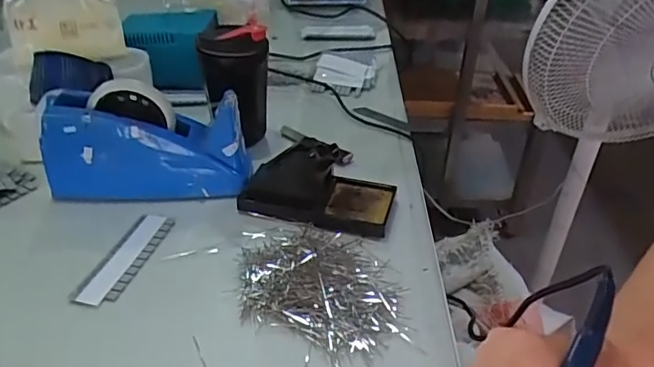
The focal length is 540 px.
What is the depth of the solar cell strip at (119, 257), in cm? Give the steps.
Edges: (166, 217), (86, 305)
Actual span ≈ 11.3 cm
Span in pixels = sqrt((166 - 86)^2 + (305 - 217)^2) = 119 px
Depth = focal length * actual span / span in pixels = 540 * 11.3 / 119 = 51.3 cm
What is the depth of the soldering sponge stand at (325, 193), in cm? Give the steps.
Edges: (247, 181), (391, 210)
Actual span ≈ 15.3 cm
Span in pixels = sqrt((391 - 247)^2 + (210 - 181)^2) = 147 px
Depth = focal length * actual span / span in pixels = 540 * 15.3 / 147 = 56.2 cm
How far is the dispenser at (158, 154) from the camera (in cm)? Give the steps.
Edges: (40, 145), (245, 145)
Actual span ≈ 22.2 cm
Span in pixels = 245 - 40 = 205 px
Depth = focal length * actual span / span in pixels = 540 * 22.2 / 205 = 58.5 cm
